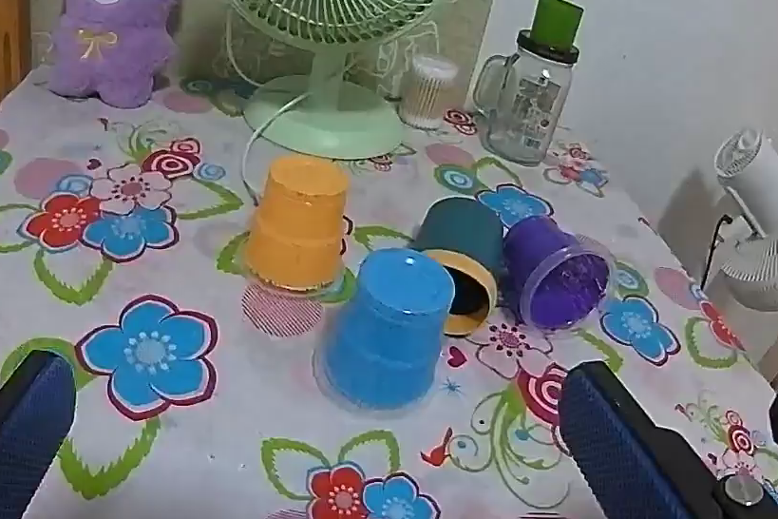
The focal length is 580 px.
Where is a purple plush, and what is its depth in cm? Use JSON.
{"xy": [117, 6], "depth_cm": 55.4}
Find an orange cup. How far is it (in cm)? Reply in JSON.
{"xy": [299, 224], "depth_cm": 37.1}
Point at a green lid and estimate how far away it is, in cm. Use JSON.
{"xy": [557, 23], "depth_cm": 57.1}
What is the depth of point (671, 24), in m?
0.710
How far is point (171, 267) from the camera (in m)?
0.401
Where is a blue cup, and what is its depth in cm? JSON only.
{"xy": [388, 329], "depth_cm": 29.6}
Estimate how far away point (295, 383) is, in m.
0.332
